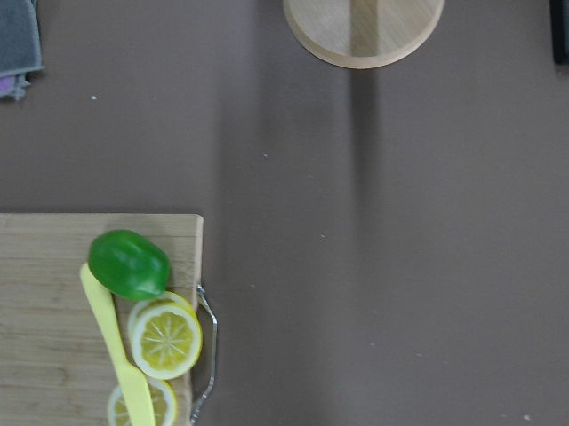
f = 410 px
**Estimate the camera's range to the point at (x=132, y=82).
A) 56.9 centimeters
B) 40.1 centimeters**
B)

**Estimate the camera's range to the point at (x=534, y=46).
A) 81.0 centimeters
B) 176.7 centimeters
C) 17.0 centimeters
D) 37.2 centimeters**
D)

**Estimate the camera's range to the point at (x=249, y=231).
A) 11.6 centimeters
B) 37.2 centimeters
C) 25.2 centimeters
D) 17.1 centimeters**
B)

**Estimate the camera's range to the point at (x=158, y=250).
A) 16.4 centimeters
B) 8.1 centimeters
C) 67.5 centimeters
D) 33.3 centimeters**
D)

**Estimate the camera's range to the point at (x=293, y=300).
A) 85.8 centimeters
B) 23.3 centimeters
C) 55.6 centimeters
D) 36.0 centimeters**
D)

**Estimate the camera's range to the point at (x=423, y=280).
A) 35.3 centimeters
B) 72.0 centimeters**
A)

